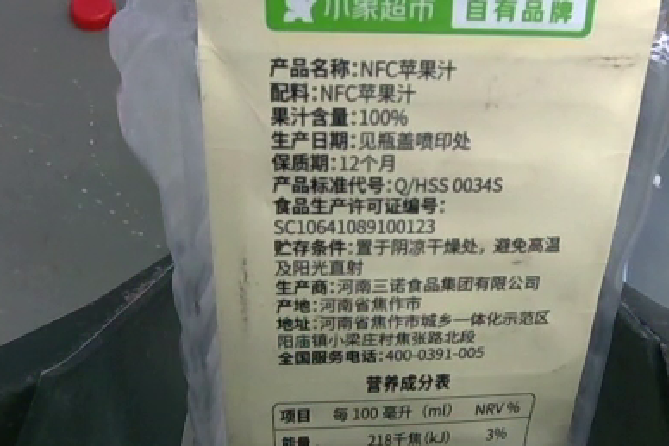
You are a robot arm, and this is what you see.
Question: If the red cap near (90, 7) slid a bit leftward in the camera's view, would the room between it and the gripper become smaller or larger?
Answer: Larger.

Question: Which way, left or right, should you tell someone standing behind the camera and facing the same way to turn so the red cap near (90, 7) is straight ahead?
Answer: Left.

